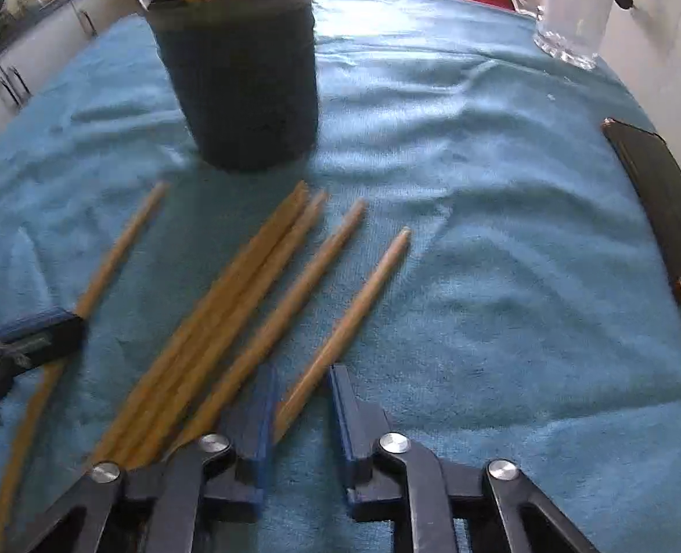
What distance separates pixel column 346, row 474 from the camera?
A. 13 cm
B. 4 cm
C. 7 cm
C. 7 cm
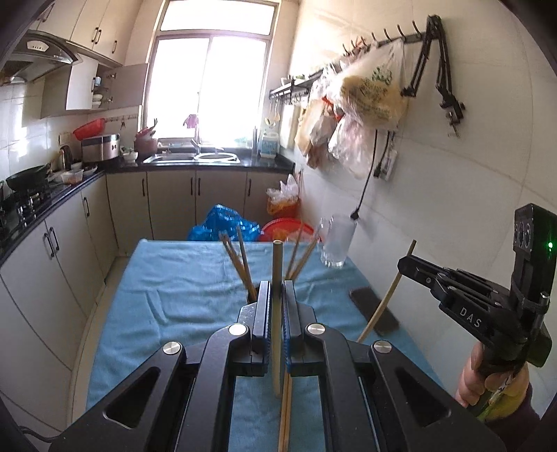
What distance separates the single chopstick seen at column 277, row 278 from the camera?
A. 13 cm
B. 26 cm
A. 13 cm
